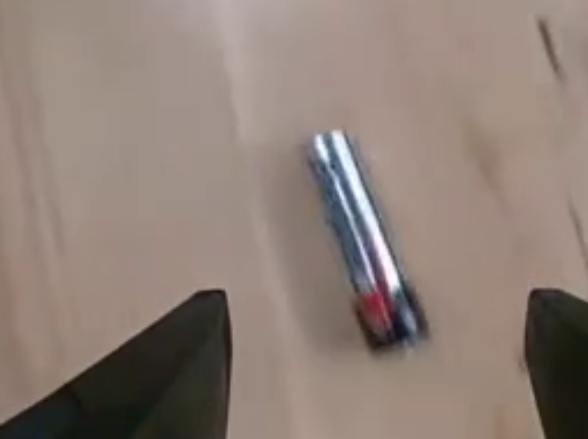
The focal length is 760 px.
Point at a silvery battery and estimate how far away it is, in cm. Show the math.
Pixel: (368, 238)
Edge pixels: (317, 133), (402, 344)
Apparent size = sqrt((402 - 317)^2 + (344 - 133)^2) = 227 px
Actual size ≈ 5.0 cm
Distance from the camera = focal length * actual size / apparent size = 760 * 5.0 / 227 = 16.7 cm
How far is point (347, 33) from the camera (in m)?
0.183
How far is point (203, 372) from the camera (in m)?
0.084
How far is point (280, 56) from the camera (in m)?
0.184
